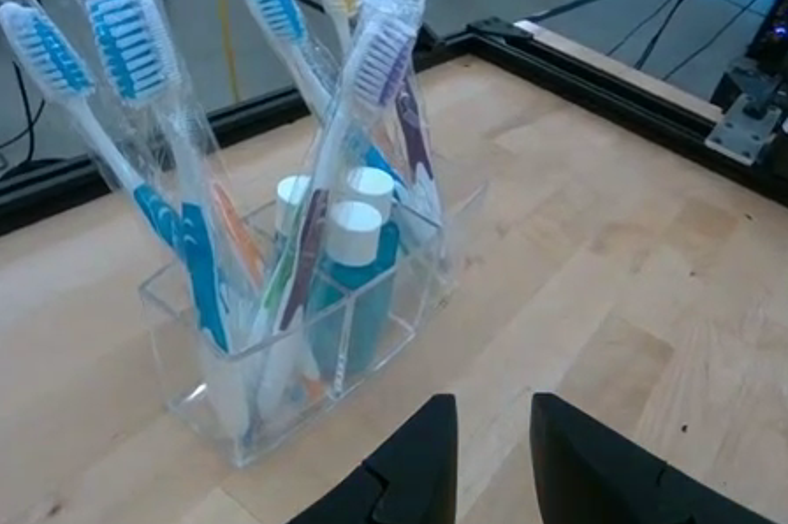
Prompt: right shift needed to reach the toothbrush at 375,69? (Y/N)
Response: N

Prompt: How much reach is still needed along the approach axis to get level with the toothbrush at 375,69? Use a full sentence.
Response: Along where the gripper points, the separation between its tips and the toothbrush at 375,69 is 4 inches.

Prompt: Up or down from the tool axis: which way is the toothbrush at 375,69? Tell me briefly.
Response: It's up.

